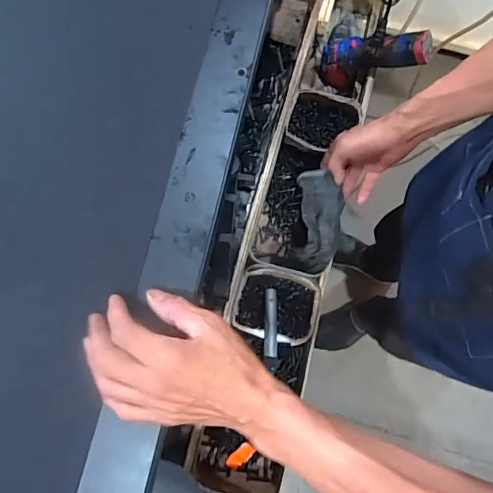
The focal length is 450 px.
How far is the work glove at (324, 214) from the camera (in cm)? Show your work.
Edge pixels: (321, 169), (321, 272)
Physical size ≈ 14.6 cm
Size in pixels = 272 - 169 = 103 px
Distance = focal length * physical size / size in pixels = 450 * 14.6 / 103 = 63.8 cm
